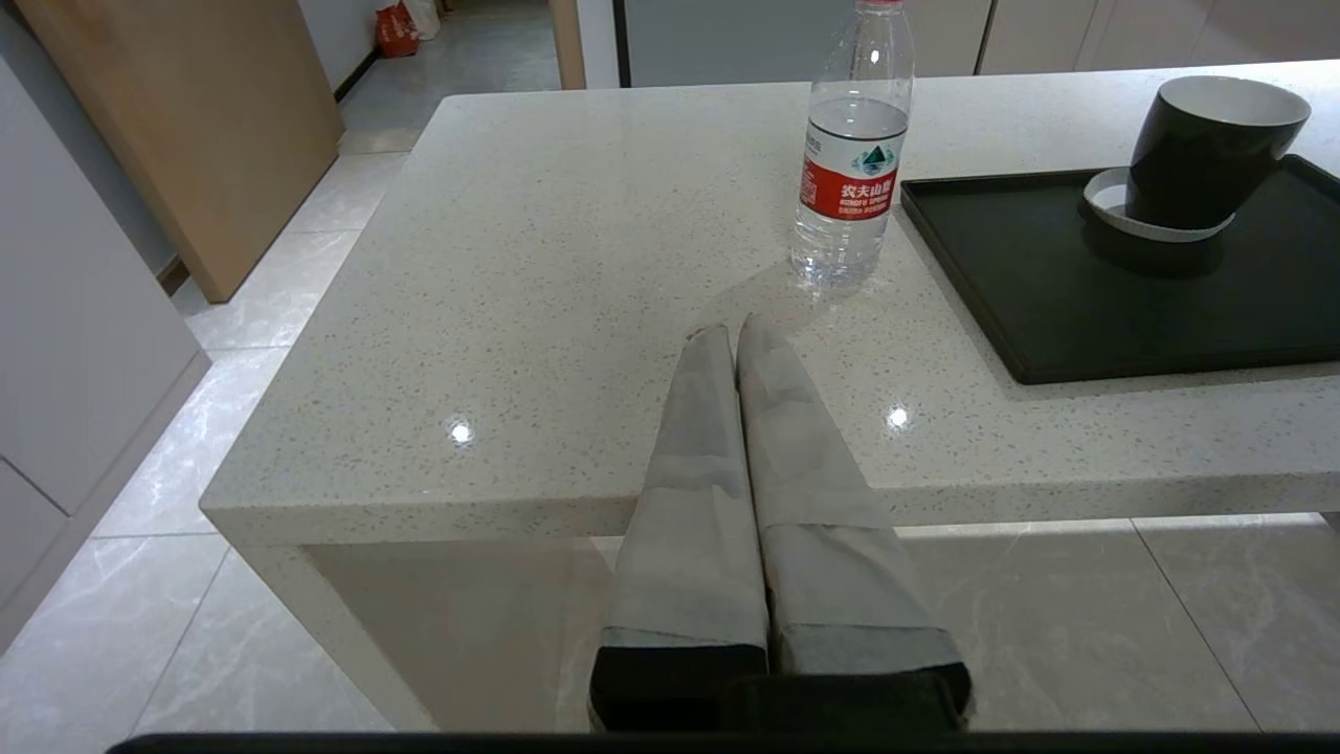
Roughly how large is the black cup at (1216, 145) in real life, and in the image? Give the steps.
Actual size ≈ 10.7 cm
Edge pixels: (1187, 228), (1240, 80)
Apparent size = √((1240 − 1187)² + (228 − 80)²) = 157 px
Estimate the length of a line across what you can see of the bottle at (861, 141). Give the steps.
Actual size ≈ 5.9 cm
Edge pixels: (806, 135), (901, 147)
Apparent size = √((901 − 806)² + (147 − 135)²) = 96 px
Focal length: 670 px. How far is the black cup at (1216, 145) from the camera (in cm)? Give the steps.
Depth = focal length × actual size / apparent size = 670 × 10.7 / 157 = 45.7 cm
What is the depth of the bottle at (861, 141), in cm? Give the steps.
Depth = focal length × actual size / apparent size = 670 × 5.9 / 96 = 41.2 cm
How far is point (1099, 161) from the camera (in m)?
0.62
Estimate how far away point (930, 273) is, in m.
0.50
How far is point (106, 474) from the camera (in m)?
1.57
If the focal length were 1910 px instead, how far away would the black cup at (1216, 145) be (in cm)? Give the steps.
Depth = focal length × actual size / apparent size = 1910 × 10.7 / 157 = 130.2 cm
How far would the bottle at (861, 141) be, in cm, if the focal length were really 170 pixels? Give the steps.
Depth = focal length × actual size / apparent size = 170 × 5.9 / 96 = 10.4 cm
